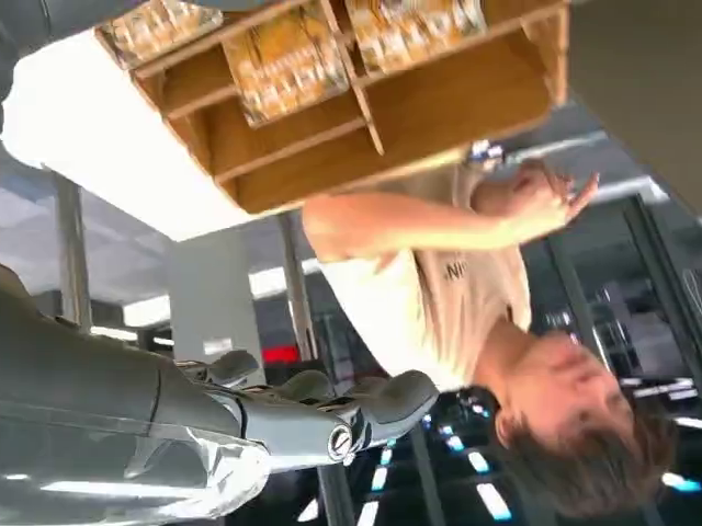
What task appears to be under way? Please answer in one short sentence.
The task is not clear, but a robotic hand is positioned near a compartmented wooden unit while a person stands beside it.

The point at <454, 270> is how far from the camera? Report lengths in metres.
0.731

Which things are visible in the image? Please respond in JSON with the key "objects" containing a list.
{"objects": ["grey robotic hand", "clear plastic covering", "person in a pale T-shirt", "wooden shelf unit with compartments", "orange and white patterned items", "bright white surface", "metal posts", "ceiling lights"]}

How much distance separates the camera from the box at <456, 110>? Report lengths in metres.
0.269

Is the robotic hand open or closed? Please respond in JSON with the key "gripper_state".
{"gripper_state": "open"}

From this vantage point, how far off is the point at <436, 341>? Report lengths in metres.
0.722

